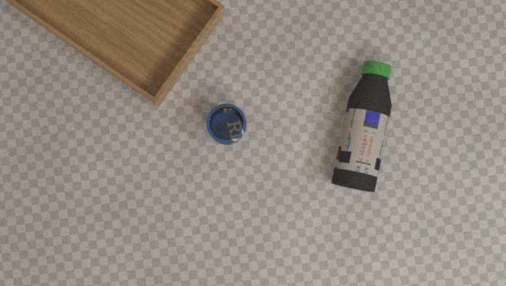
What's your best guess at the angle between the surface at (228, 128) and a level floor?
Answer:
Approx. 0°.
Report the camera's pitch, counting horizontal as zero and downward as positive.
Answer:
Approx. 85°.
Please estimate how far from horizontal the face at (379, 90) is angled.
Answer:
Approx. 24°.
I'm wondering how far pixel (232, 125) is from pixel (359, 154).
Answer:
Approx. 13.6 cm.
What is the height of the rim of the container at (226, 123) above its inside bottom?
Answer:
Approx. 3.1 cm.
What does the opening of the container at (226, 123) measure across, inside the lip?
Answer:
Approx. 3.4 cm.
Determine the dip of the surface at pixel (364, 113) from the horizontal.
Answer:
Approx. 17°.
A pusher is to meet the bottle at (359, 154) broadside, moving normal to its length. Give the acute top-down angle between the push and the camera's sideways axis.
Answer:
Approx. 11°.
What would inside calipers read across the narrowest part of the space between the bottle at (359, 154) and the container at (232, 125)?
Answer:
Approx. 9.6 cm.
